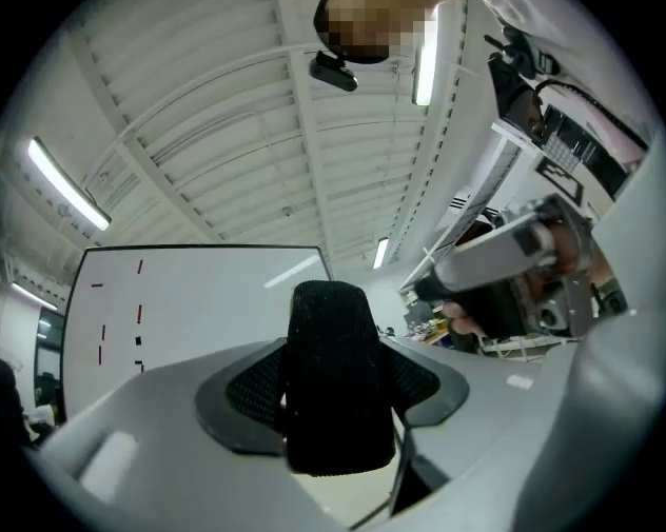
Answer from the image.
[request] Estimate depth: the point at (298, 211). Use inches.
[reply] 89.7in
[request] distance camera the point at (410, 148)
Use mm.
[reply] 1997mm
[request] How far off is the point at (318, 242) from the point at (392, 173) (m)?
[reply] 1.885m
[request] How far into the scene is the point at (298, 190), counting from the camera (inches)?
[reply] 77.3in
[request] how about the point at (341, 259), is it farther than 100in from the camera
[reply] yep
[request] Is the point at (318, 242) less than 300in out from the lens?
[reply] yep
